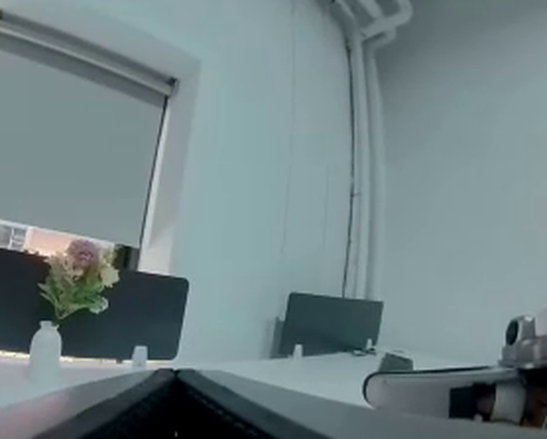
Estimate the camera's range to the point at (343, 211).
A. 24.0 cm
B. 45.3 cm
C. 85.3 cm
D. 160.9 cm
D
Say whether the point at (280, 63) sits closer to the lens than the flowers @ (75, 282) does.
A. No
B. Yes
A
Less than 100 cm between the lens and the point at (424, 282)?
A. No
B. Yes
A
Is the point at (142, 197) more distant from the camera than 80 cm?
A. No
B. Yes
B
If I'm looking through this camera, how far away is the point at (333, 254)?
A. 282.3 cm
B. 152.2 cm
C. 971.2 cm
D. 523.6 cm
B
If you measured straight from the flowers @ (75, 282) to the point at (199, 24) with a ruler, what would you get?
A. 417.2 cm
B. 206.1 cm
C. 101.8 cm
C
